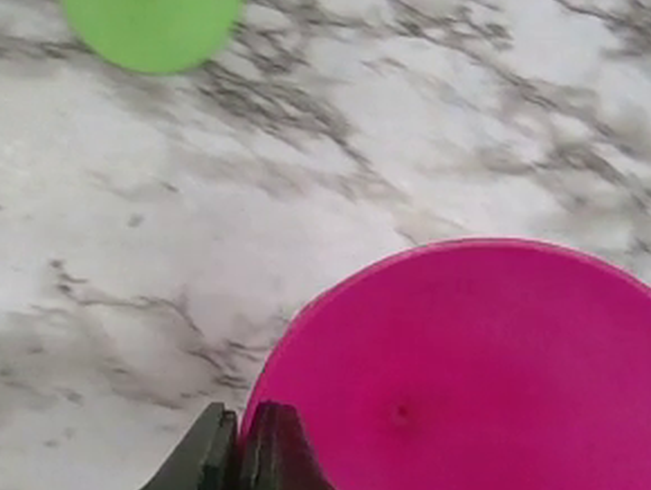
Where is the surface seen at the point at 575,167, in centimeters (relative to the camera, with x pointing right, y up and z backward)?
(11.7, 3.6, -42.0)

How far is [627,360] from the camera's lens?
165mm

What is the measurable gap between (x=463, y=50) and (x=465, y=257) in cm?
26.4

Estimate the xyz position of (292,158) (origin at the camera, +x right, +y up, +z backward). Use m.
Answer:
(-0.014, 0.036, -0.377)

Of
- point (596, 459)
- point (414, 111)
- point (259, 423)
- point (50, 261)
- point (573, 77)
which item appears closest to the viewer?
point (259, 423)

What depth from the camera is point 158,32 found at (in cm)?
35.8

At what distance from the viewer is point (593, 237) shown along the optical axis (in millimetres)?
423

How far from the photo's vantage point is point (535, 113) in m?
0.41

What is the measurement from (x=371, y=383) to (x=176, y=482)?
0.243ft

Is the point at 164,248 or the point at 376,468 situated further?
the point at 164,248

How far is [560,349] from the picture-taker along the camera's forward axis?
169mm

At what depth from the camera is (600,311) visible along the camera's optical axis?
6.40 inches

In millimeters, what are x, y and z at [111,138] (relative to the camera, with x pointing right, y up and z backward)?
(-86, 42, -353)

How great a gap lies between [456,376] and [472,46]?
26.0 centimetres

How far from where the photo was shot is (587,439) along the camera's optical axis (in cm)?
17.0

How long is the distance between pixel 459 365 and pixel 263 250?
0.674 feet

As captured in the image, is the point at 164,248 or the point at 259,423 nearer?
the point at 259,423

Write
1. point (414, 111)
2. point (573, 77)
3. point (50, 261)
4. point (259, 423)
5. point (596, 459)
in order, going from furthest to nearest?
point (573, 77), point (414, 111), point (50, 261), point (596, 459), point (259, 423)

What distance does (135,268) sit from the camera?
0.35 meters

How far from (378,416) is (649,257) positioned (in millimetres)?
298

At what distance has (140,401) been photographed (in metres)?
0.35

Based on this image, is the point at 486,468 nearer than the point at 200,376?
Yes

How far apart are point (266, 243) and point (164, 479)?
270 millimetres
